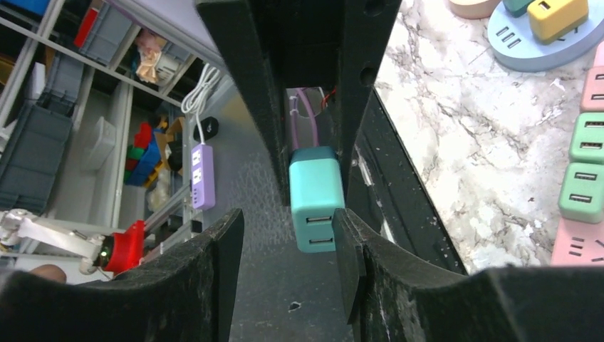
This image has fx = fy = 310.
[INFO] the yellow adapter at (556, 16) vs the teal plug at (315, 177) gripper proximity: teal plug
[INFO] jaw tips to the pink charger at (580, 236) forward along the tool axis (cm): 4.2
